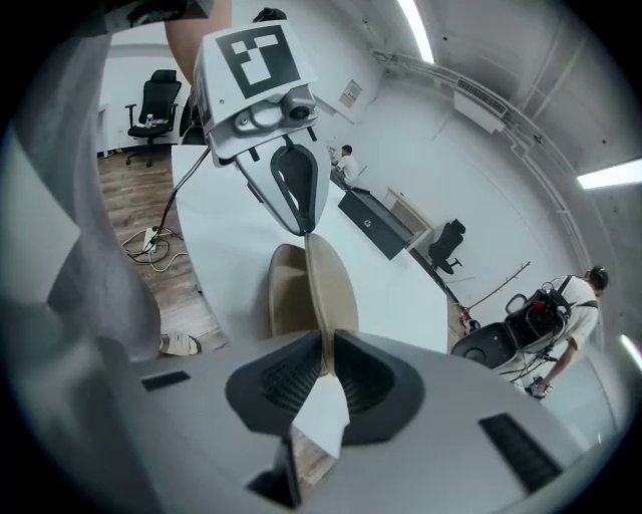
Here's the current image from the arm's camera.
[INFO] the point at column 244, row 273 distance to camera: 19.0 centimetres
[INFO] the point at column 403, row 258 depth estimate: 48.6 centimetres
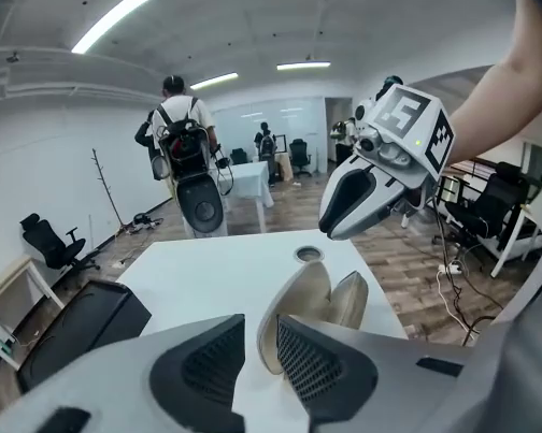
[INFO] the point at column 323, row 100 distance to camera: 407.4 centimetres
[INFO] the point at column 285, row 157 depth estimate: 402.6 centimetres
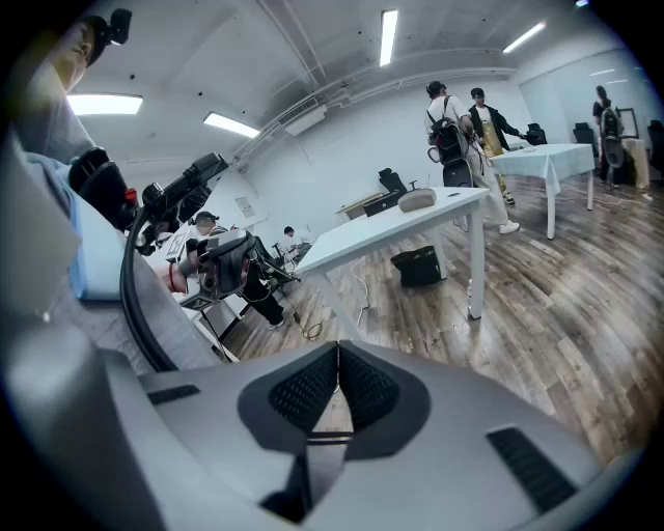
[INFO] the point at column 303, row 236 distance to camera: 358.2 centimetres
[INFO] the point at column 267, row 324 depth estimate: 200.8 centimetres
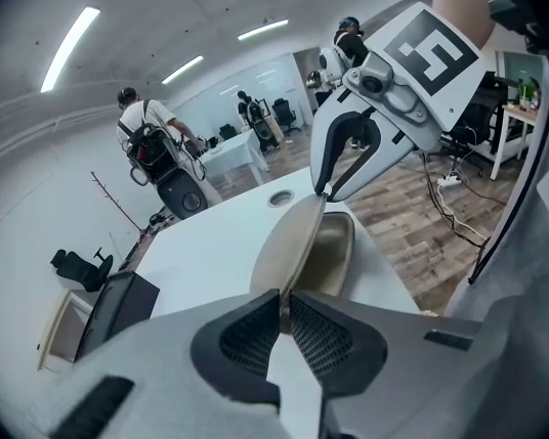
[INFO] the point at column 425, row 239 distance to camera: 74.1 centimetres
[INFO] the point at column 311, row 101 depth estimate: 380.6 centimetres
